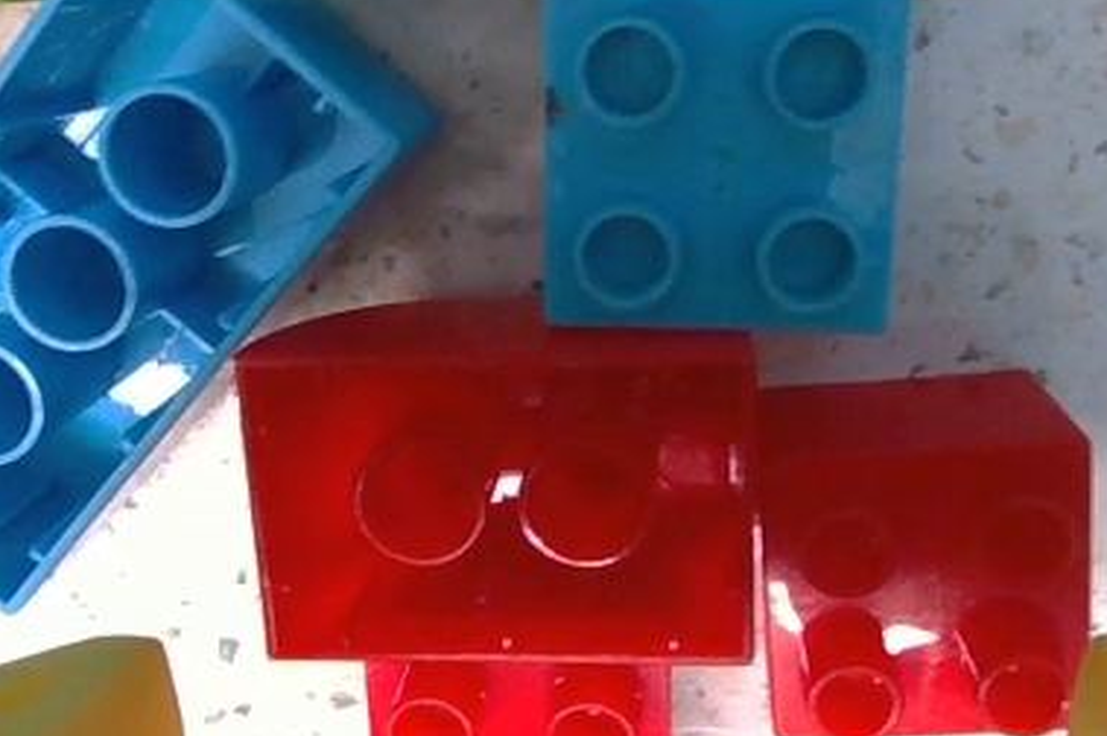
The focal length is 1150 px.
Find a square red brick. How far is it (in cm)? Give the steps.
Position in the image: (927, 547)
Endpoints: (917, 380), (939, 735)
Span in pixels = √((939 − 917)² + (735 − 380)²) = 356 px
True span ≈ 3.6 cm
Distance from the camera = focal length × true span / span in pixels = 1150 × 3.6 / 356 = 11.6 cm
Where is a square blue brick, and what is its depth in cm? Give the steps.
Position in the image: (725, 156)
Endpoints: (544, 144), (900, 158)
Span in pixels = √((900 − 544)² + (158 − 144)²) = 356 px
True span ≈ 3.1 cm
Distance from the camera = focal length × true span / span in pixels = 1150 × 3.1 / 356 = 10.0 cm
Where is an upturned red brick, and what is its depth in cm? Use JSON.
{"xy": [500, 477], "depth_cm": 10.8}
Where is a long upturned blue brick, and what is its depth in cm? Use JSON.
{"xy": [77, 243], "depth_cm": 11.2}
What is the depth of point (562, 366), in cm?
10.3
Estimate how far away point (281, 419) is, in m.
0.107
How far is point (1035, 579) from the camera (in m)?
0.109
